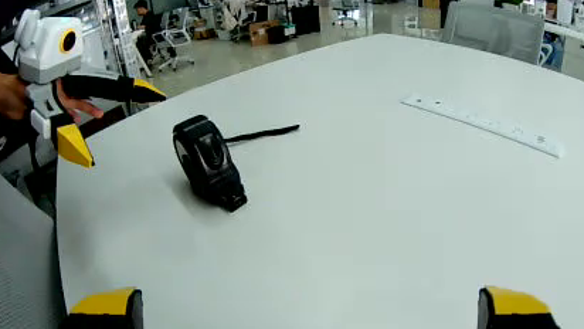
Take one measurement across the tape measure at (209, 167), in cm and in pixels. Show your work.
Real size ~ 10.7 cm
Edges: (190, 117), (226, 208)
Size in pixels = sqrt((226 - 190)**2 + (208 - 117)**2) = 98 px
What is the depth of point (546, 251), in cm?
21.4
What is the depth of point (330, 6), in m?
5.425
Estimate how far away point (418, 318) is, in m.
0.190
